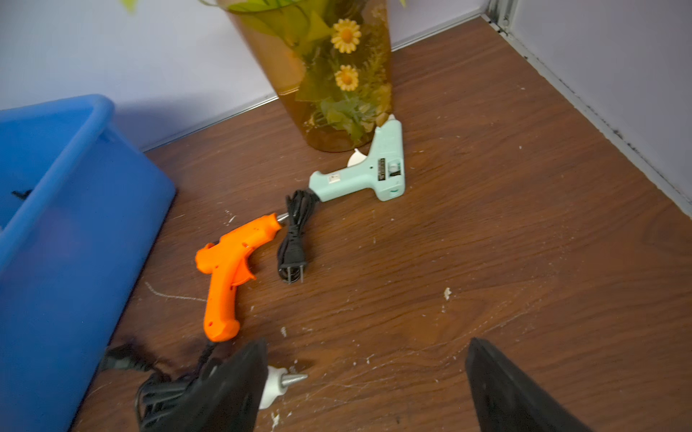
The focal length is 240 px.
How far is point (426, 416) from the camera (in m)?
0.196
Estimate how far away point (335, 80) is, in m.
0.249
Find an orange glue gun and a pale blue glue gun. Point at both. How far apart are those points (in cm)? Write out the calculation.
Orange glue gun: pixel (222, 258), depth: about 27.7 cm
Pale blue glue gun: pixel (376, 171), depth: about 28.3 cm
Offset in the image plane: about 20.0 cm
Depth offset = 28.3 - 27.7 = 0.6 cm
Total distance = sqrt(offset in the image plane^2 + depth offset^2) = sqrt(20.0^2 + 0.6^2) = 20.0 cm
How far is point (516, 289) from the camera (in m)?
0.223
